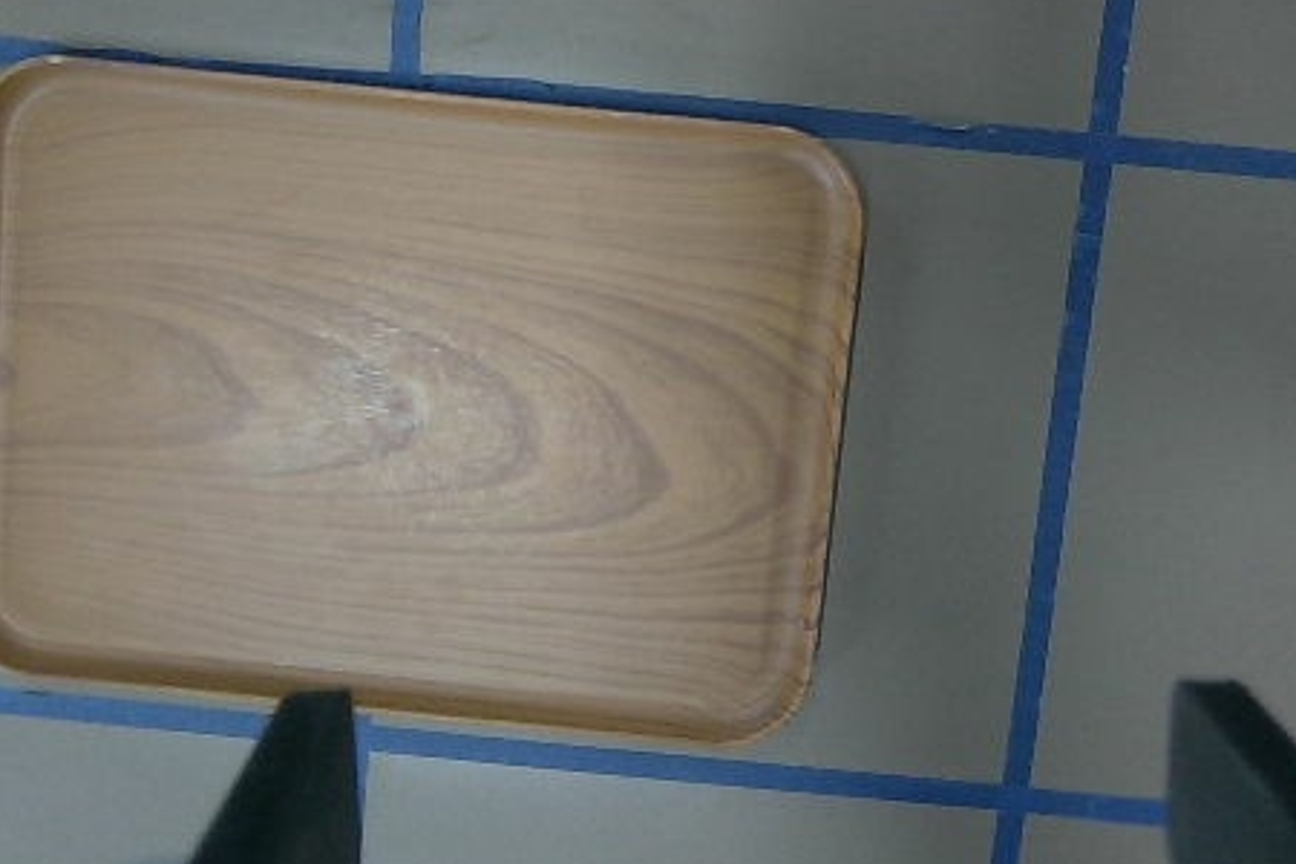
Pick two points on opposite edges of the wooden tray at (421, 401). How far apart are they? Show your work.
Actual size ≈ 22.3 cm
Opposite edges: (365, 700), (425, 95)
Size in pixels = √((425 − 365)² + (700 − 95)²) = 608 px
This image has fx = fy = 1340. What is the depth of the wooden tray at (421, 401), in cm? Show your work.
Depth = focal length × actual size / size in pixels = 1340 × 22.3 / 608 = 49.1 cm
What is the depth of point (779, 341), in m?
0.473
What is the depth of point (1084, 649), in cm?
48.7
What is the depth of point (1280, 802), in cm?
12.0
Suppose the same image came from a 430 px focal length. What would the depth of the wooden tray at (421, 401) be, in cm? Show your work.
Depth = focal length × actual size / size in pixels = 430 × 22.3 / 608 = 15.8 cm
